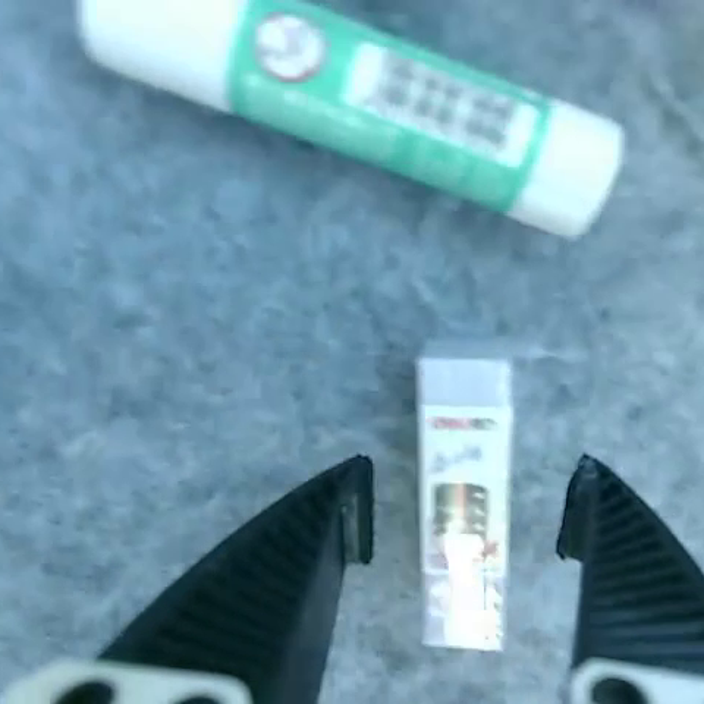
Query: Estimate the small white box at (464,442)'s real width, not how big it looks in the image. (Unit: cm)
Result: 1.6 centimetres.
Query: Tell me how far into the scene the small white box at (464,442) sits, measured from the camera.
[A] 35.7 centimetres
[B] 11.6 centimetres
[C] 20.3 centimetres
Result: [B]
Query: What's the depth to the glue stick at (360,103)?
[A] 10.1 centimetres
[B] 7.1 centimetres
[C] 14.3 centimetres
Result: [A]
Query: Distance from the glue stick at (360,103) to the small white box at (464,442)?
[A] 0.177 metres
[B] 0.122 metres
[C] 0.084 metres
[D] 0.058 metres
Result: [D]
